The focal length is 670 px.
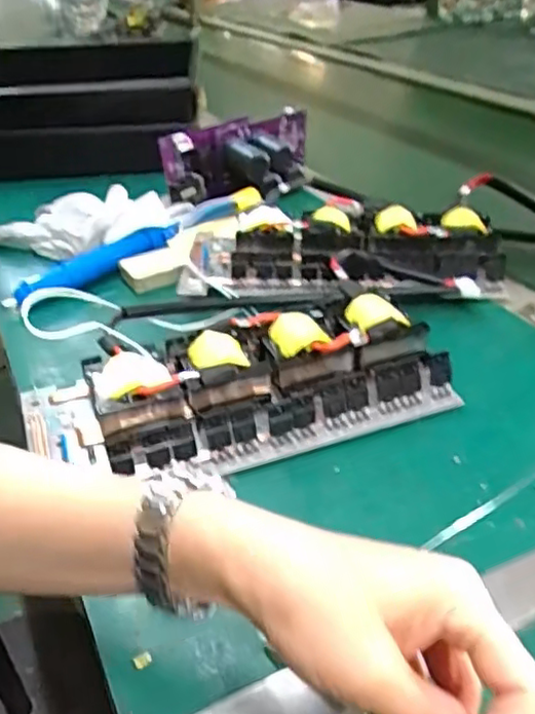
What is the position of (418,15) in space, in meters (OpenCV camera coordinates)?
(0.502, -1.134, 2.327)

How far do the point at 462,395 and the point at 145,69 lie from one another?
2.794ft

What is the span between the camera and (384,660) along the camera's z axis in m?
0.229

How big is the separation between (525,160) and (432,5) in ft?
3.832

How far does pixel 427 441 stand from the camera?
443 mm

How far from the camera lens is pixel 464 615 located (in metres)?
0.236

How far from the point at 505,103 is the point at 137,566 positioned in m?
1.282

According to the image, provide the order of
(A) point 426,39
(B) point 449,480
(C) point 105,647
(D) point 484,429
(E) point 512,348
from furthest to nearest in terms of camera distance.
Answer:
(A) point 426,39 → (E) point 512,348 → (D) point 484,429 → (B) point 449,480 → (C) point 105,647

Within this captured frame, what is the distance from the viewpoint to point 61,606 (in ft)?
4.020

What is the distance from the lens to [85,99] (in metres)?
0.905

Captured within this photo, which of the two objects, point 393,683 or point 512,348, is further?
point 512,348

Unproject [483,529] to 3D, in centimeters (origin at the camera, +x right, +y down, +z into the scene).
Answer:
(12.0, 9.6, 37.4)

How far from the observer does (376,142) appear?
1.482 m

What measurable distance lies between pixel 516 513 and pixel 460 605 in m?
0.169

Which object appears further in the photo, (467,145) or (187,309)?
(467,145)

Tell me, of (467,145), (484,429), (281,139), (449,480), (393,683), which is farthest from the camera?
(467,145)

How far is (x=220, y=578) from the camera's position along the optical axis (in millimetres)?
249

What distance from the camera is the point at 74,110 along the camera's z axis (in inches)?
35.87

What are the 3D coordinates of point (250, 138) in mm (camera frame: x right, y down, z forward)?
(-22, -270, 851)

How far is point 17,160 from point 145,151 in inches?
7.24

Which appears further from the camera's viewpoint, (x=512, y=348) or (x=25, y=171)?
(x=25, y=171)

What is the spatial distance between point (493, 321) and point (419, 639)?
1.206 ft

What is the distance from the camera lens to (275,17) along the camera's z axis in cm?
256.0
